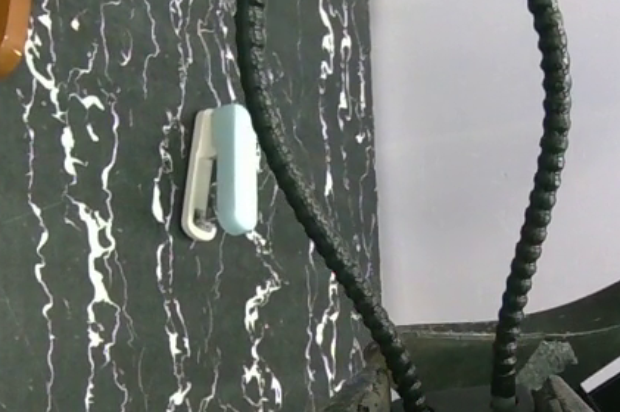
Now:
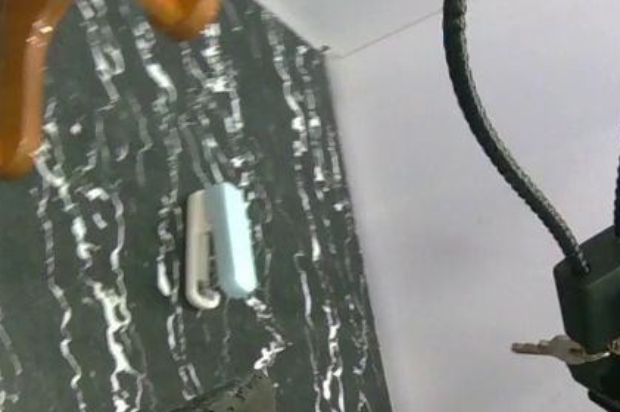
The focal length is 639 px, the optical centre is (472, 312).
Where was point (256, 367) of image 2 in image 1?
[248, 306]
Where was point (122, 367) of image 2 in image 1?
[101, 297]
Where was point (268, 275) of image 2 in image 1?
[273, 208]
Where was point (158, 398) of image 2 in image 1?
[137, 333]
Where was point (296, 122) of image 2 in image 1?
[326, 40]
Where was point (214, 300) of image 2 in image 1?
[210, 232]
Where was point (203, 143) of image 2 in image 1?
[220, 55]
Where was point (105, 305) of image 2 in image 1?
[88, 228]
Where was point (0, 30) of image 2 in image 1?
out of view
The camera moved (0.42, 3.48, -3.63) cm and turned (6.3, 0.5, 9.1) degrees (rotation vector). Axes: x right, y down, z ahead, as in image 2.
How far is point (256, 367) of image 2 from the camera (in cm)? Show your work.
In image 1: (248, 306)
Lens distortion: small
With the camera's turn undone = (248, 306) rotated by (-6.3, -0.5, -9.1) degrees = (247, 413)
Shift in y = 413 - 367 = 46 px
Pixels from centre = 413 - 312 = 101 px
Depth = (focal length · move down - pixels from centre · move ahead) / shift = (639 · 3.48 - 101 · (-3.63)) / 46 = (2223.72 - (-366.63)) / 46 = 2590.35 / 46 = 56.3 cm
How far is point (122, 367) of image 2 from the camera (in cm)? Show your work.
In image 1: (101, 297)
Lens distortion: small
With the camera's turn undone = (101, 297) rotated by (-6.3, -0.5, -9.1) degrees = (98, 427)
Shift in y = 427 - 367 = 60 px
Pixels from centre = 427 - 312 = 115 px
Depth = (focal length · move down - pixels from centre · move ahead) / shift = (639 · 3.48 - 115 · (-3.63)) / 60 = (2223.72 - (-417.45)) / 60 = 2641.17 / 60 = 44.0 cm
